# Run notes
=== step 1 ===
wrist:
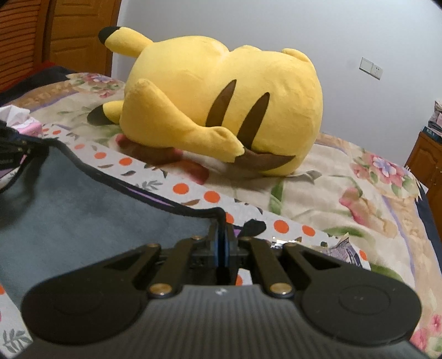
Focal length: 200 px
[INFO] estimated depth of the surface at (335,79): 104.6 centimeters.
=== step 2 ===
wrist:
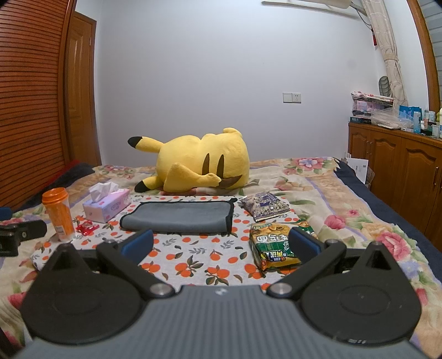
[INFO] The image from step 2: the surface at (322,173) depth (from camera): 92.7 centimeters.
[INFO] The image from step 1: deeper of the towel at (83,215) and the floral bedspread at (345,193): The floral bedspread.
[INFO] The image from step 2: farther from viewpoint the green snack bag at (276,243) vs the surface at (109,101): The surface at (109,101).
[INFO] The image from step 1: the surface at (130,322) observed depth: 3.9 centimeters.
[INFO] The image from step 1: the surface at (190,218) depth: 18.4 centimeters.
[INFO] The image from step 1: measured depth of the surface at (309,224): 28.3 centimeters.
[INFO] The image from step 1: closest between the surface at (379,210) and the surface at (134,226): The surface at (134,226).
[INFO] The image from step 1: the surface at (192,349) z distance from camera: 3.3 centimeters.
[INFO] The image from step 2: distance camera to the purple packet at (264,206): 56.2 centimeters.
